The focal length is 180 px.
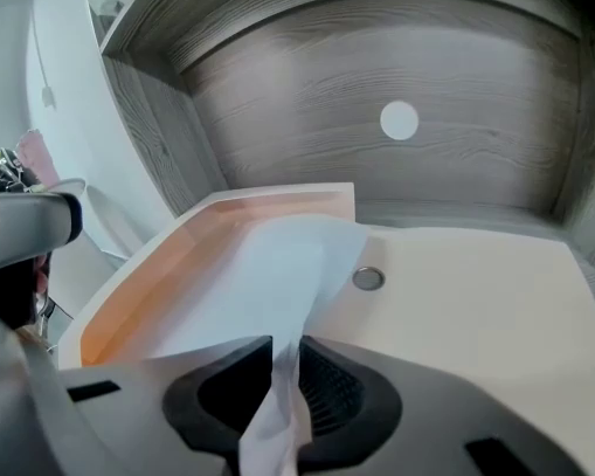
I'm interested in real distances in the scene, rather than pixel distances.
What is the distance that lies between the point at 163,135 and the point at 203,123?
8.3 centimetres

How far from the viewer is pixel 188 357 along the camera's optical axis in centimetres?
6.3

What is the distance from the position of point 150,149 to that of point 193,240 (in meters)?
0.149

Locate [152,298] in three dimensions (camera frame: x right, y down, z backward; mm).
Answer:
(-164, 66, -157)

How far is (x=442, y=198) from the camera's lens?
8.71 inches

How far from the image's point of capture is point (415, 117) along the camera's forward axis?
17.6cm

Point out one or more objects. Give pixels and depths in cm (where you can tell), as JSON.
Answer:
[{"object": "small metal disc", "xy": [369, 278]}, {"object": "shallow peach tray", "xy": [139, 296], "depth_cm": 14.4}]

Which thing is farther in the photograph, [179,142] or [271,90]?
[179,142]

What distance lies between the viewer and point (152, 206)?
24.2cm

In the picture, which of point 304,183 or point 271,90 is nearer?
point 271,90

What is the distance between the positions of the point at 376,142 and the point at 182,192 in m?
0.292

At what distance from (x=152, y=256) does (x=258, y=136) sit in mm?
228

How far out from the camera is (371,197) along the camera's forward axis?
263 mm

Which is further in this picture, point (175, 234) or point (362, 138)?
point (362, 138)

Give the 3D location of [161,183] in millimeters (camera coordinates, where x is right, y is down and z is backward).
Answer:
(-194, -83, -213)

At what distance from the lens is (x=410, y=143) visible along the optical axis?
0.197 meters

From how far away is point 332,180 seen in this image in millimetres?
269

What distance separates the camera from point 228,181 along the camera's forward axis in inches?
13.04
